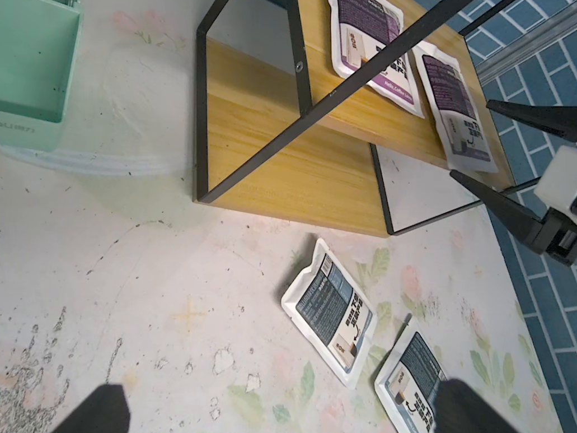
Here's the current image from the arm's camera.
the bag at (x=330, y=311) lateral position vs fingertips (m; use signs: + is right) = 0.055
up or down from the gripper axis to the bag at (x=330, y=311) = down
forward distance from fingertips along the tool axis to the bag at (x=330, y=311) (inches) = 9.3
